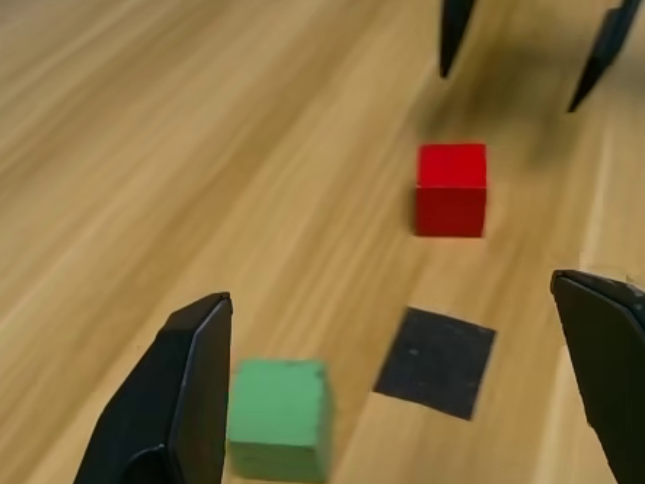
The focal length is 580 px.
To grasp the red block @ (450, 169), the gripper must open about 3.7 cm.
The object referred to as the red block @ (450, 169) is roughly 5.4 cm long.
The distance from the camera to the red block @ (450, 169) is 32.9 cm.
